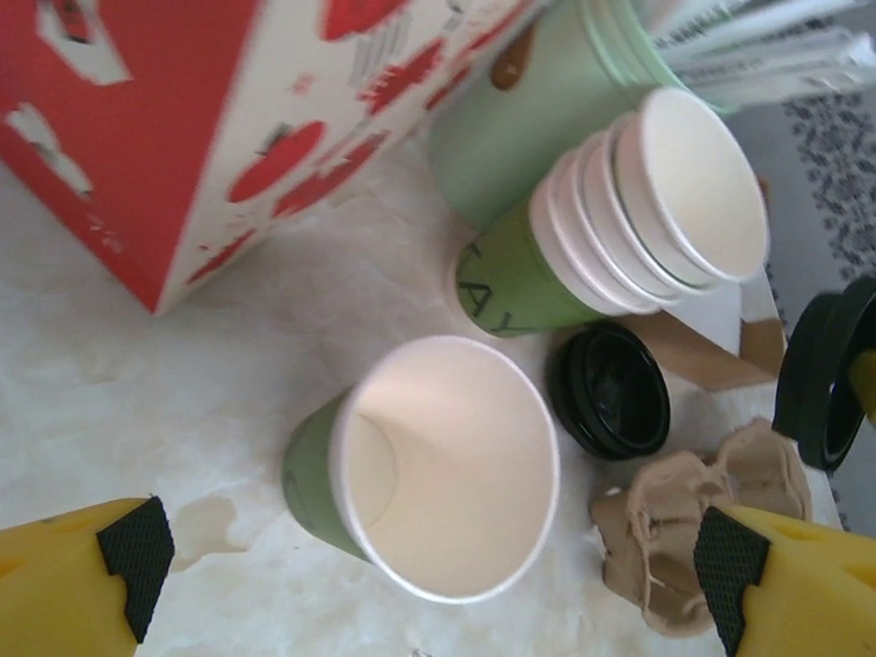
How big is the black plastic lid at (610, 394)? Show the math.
Physical size ≈ 8.9 cm
Edges: (570, 341), (653, 452)
Size in pixels = √((653 - 570)² + (452 - 341)²) = 139 px
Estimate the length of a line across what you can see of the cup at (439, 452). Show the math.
Physical size ≈ 8.5 cm
Edges: (374, 563), (499, 353)
Size in pixels = √((499 - 374)² + (563 - 353)²) = 244 px
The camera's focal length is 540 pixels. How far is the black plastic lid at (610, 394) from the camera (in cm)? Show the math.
Distance = focal length · physical size / size in pixels = 540 · 8.9 / 139 = 34.6 cm
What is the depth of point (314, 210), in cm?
30.2
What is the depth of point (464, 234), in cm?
35.8
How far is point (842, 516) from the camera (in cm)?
59.6
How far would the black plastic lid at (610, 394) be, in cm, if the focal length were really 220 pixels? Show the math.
Distance = focal length · physical size / size in pixels = 220 · 8.9 / 139 = 14.1 cm
